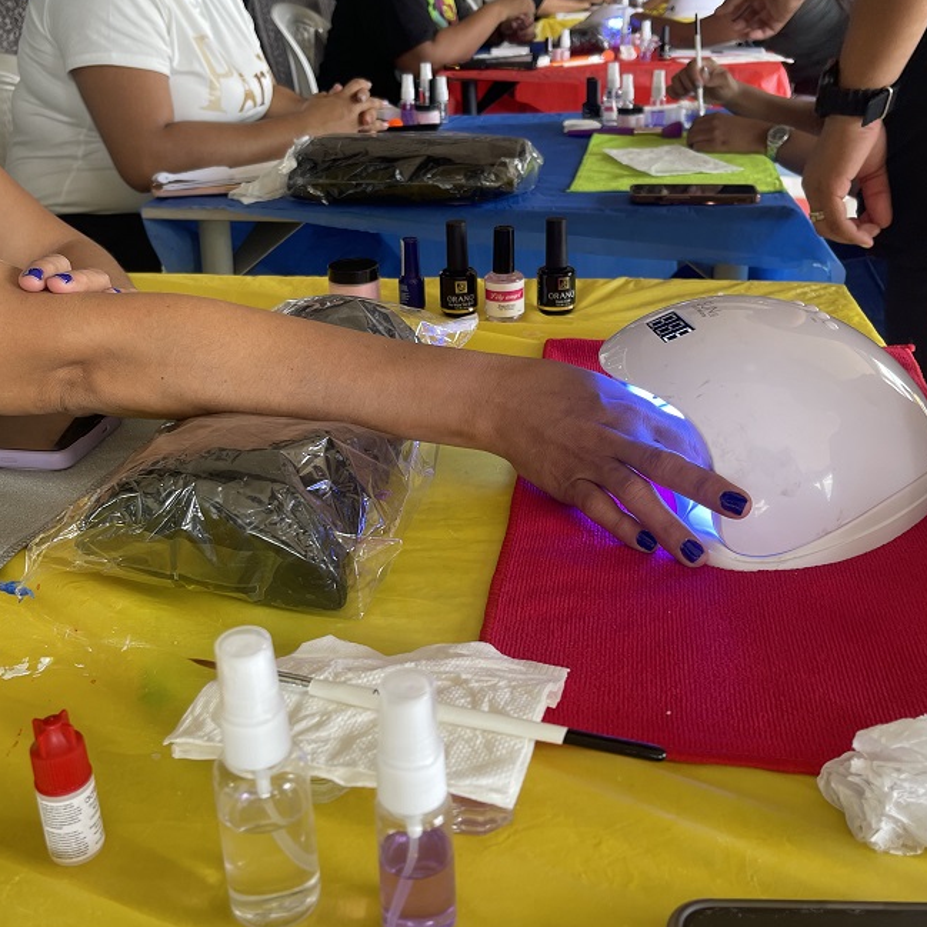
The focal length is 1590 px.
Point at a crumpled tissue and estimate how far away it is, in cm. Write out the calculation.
Pixel: (357, 727)
Edge pixels: (176, 724), (559, 699)
Apparent size = √((559 - 176)² + (724 - 699)²) = 384 px
Physical size ≈ 14.8 cm
Distance = focal length · physical size / apparent size = 1590 · 14.8 / 384 = 61.3 cm
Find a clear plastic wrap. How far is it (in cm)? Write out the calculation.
Pixel: (262, 496)
Edge pixels: (33, 589), (472, 330)
Apparent size = √((472 - 33)² + (589 - 330)²) = 510 px
Physical size ≈ 23.2 cm
Distance = focal length · physical size / apparent size = 1590 · 23.2 / 510 = 72.3 cm
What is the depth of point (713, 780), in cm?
60.5
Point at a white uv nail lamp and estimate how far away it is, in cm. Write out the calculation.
Pixel: (786, 426)
Edge pixels: (643, 317), (914, 523)
Apparent size = √((914 - 643)² + (523 - 317)²) = 340 px
Physical size ≈ 15.9 cm
Distance = focal length · physical size / apparent size = 1590 · 15.9 / 340 = 74.4 cm
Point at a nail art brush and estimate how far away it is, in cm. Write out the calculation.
Pixel: (476, 720)
Edge pixels: (200, 663), (664, 756)
Apparent size = √((664 - 200)² + (756 - 663)²) = 473 px
Physical size ≈ 17.9 cm
Distance = focal length · physical size / apparent size = 1590 · 17.9 / 473 = 60.2 cm
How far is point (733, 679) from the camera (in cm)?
65.5
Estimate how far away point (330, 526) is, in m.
0.711
